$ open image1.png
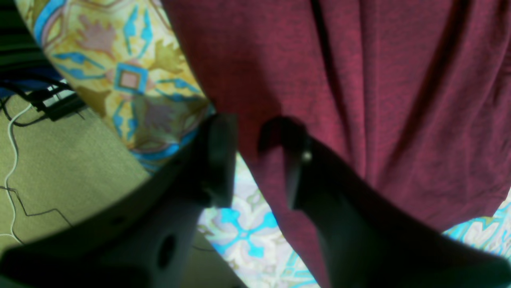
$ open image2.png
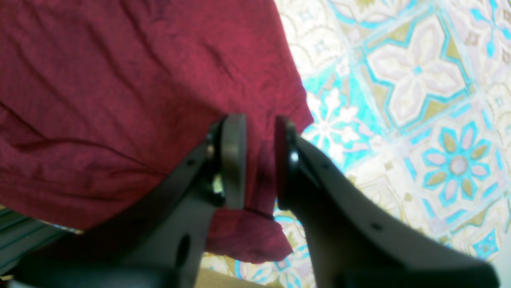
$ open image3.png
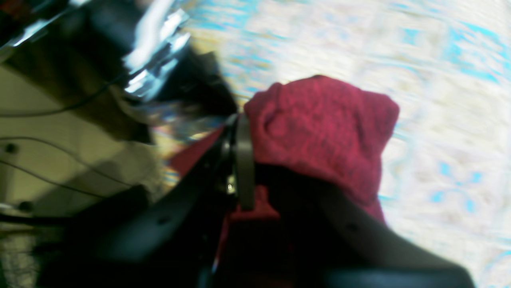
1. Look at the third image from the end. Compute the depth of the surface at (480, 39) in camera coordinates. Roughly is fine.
The depth is 14 centimetres.
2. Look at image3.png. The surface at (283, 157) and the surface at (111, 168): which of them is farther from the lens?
It would be the surface at (111, 168).
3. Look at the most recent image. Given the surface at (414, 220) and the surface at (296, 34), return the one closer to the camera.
The surface at (414, 220) is nearer.
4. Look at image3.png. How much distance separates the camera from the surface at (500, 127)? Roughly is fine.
Maybe 23 centimetres.
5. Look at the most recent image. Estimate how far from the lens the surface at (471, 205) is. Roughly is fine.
Looks like 21 centimetres.
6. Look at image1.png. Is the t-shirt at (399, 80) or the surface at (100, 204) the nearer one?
the t-shirt at (399, 80)
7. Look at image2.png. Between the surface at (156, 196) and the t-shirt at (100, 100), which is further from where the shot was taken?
the t-shirt at (100, 100)
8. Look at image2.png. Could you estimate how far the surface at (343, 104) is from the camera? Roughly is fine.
Estimated at 19 centimetres.
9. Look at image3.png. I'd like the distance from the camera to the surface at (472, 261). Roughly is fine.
Approximately 20 centimetres.
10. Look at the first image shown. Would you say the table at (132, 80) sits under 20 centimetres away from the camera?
yes
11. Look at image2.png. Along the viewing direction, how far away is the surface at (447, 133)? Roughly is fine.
19 centimetres.
